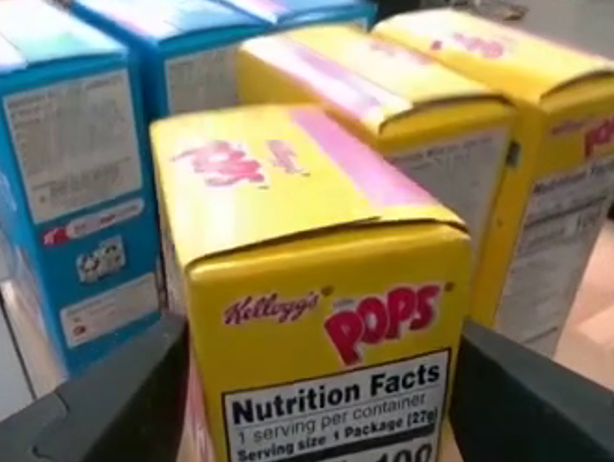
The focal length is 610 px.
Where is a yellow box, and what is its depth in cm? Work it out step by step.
Position in the image: (311, 330)
Edges: (190, 354), (462, 326)
Size in pixels = √((462 - 190)² + (354 - 326)²) = 273 px
Real size ≈ 4.2 cm
Distance from the camera = focal length × real size / size in pixels = 610 × 4.2 / 273 = 9.4 cm
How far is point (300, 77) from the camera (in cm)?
14.8
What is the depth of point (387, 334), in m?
0.09
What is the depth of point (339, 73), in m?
0.15
